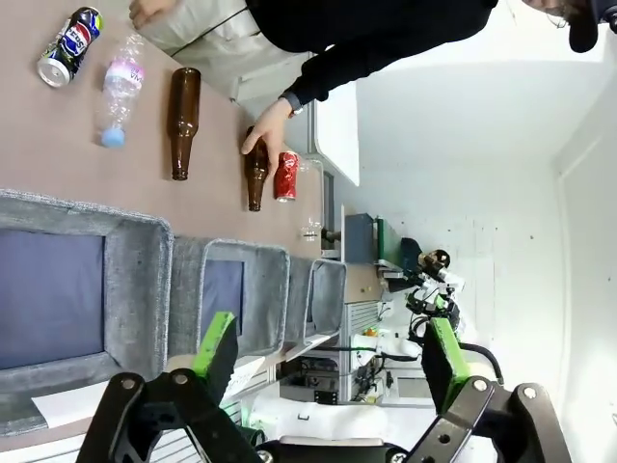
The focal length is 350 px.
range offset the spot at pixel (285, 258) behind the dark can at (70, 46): 0.42 meters
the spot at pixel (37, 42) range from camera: 0.30 meters
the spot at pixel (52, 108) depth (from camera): 0.34 meters
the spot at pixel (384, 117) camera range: 2.60 meters
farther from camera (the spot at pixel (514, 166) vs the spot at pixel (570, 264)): the spot at pixel (514, 166)
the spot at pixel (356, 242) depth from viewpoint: 2.19 meters
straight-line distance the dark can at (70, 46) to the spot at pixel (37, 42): 0.06 meters
